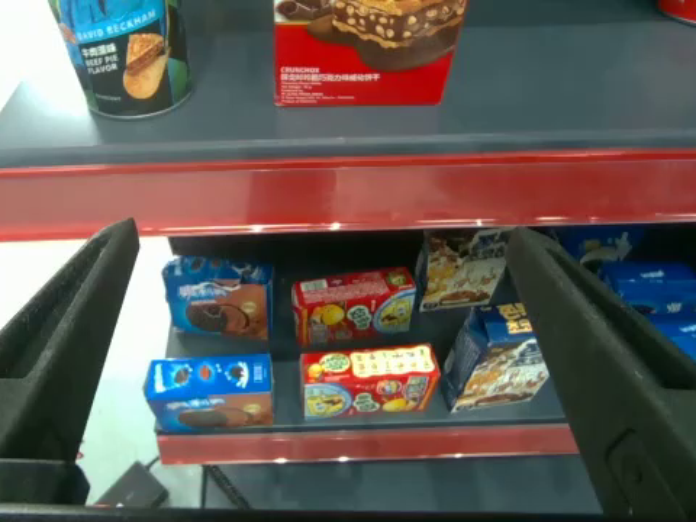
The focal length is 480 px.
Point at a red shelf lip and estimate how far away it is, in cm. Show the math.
Pixel: (666, 186)
Opposite edges: (357, 156), (359, 229)
Size in pixels = √((359 - 357)² + (229 - 156)²) = 73 px
Physical size ≈ 3.9 cm
Depth = focal length × physical size / size in pixels = 480 × 3.9 / 73 = 25.6 cm
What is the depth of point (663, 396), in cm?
7.7
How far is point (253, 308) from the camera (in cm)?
59.6
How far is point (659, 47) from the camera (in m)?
0.317
